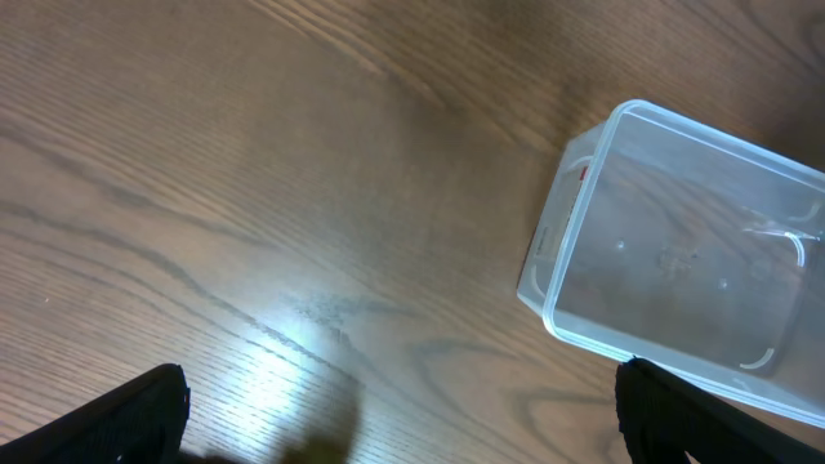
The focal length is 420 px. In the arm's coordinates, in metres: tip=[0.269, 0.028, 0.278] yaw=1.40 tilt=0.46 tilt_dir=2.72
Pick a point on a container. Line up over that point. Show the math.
Container: at (674, 272)
Where the gripper would land: (374, 267)
Offset right in the picture ≈ 0.297 m
Offset up in the picture ≈ -0.006 m
Picture right, in the arm's axes = (cos(yaw), sin(yaw)) = (cos(1.40), sin(1.40)) = (0.170, 0.985)
Picture up, in the arm's axes = (-sin(yaw), cos(yaw)) = (-0.985, 0.170)
Move = offset right × picture right + offset up × picture up = 0.297 × (0.170, 0.985) + (-0.006) × (-0.985, 0.170) = (0.056, 0.292) m
Goal = tip + move = (0.269, 0.028) + (0.056, 0.292) = (0.325, 0.320) m
Distance to move = √(0.056² + 0.292²) = 0.297 m
Lined up before moving (within 0.02 m)? 0.297 ≥ 0.02, so no
